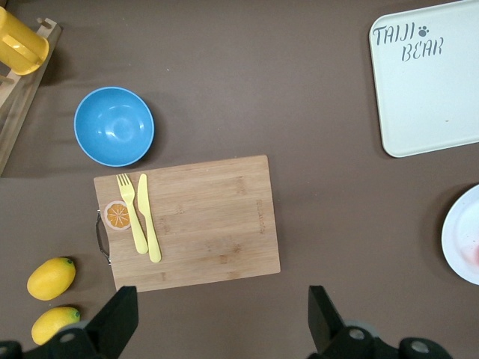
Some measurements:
1. fingertips to the yellow knife under 500 millimeters?
yes
2. How far would the fingers have to move in a straight line to touch the orange seen at column 115, row 213?
approximately 449 millimeters
